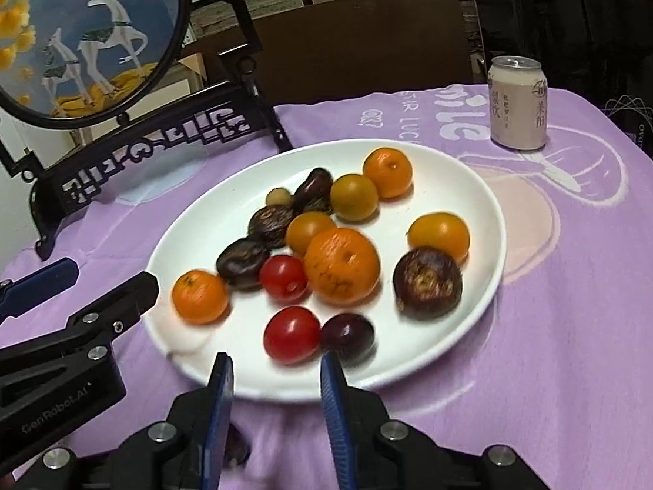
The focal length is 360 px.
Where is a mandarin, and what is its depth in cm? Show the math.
Pixel: (201, 295)
Endpoints: (171, 297), (230, 297)
Size in the image = 230 − 171 = 59 px
Real size ≈ 4.0 cm
Depth = focal length × real size / size in the image = 360 × 4.0 / 59 = 24.4 cm
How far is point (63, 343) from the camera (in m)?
0.112
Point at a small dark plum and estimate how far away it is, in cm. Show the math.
Pixel: (348, 338)
Endpoints: (326, 321), (370, 353)
Size in the image = √((370 − 326)² + (353 − 321)²) = 54 px
Real size ≈ 2.8 cm
Depth = focal length × real size / size in the image = 360 × 2.8 / 54 = 18.7 cm
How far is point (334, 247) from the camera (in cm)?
20.5
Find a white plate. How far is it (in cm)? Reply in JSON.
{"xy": [191, 241], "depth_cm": 30.2}
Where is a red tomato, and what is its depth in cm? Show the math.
Pixel: (292, 335)
Endpoints: (271, 359), (314, 316)
Size in the image = √((314 − 271)² + (359 − 316)²) = 61 px
Real size ≈ 3.2 cm
Depth = focal length × real size / size in the image = 360 × 3.2 / 61 = 18.9 cm
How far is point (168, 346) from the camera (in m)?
0.204
